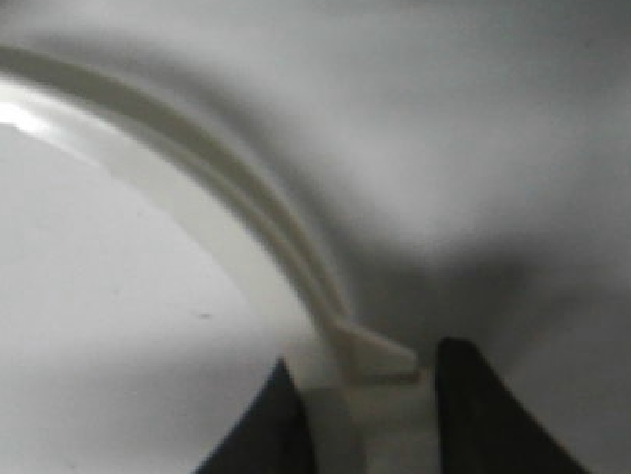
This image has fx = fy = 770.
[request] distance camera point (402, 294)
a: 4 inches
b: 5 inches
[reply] b
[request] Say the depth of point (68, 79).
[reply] 5 inches.
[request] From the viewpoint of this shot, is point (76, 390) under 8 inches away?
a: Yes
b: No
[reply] a
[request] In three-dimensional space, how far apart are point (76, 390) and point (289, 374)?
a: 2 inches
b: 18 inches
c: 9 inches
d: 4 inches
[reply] a
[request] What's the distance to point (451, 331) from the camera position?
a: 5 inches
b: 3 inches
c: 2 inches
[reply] a
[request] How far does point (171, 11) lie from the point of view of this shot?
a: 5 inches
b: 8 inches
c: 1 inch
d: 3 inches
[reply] a
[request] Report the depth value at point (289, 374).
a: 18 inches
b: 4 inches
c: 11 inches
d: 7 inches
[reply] b
